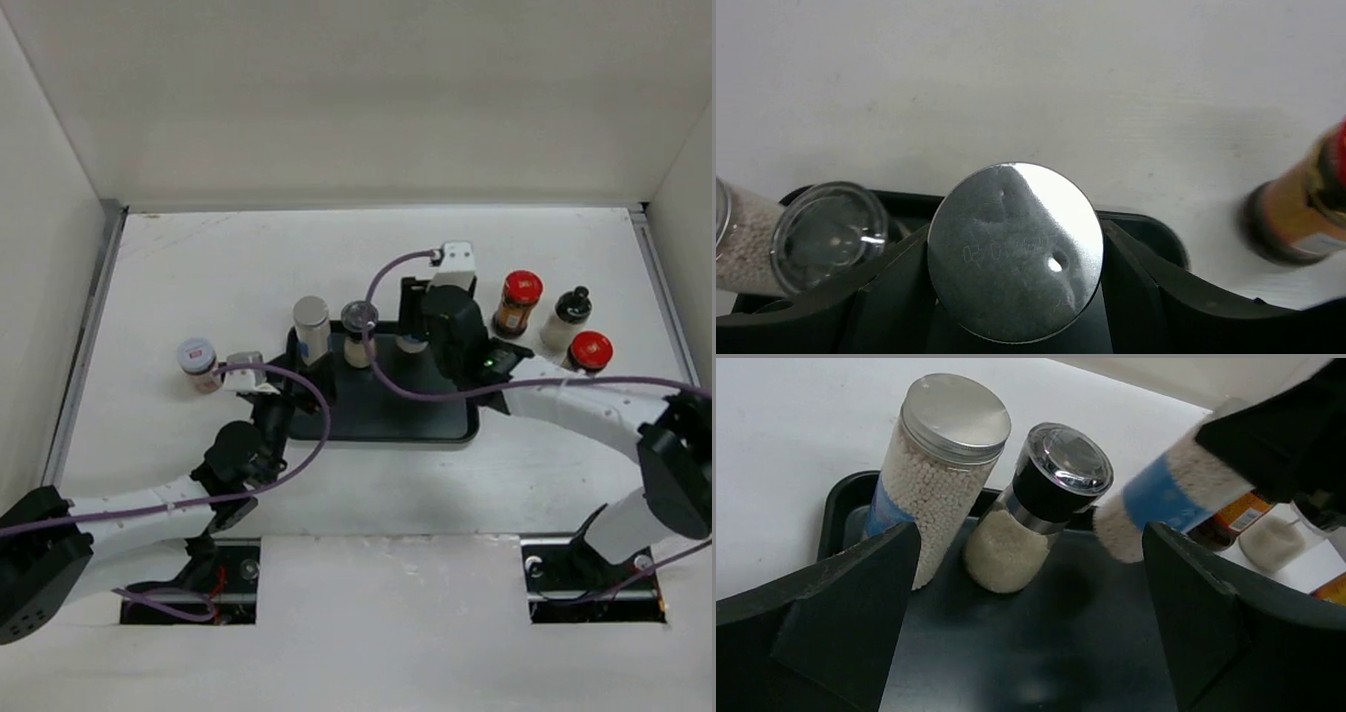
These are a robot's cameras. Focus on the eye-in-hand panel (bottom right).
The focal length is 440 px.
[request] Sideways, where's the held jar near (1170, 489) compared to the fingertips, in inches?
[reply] Right by 3.7 in
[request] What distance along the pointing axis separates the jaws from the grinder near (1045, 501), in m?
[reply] 0.082 m
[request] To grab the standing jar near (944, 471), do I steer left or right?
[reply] Left
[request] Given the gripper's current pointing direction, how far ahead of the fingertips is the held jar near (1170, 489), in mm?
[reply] 107 mm
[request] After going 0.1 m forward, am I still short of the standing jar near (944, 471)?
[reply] No
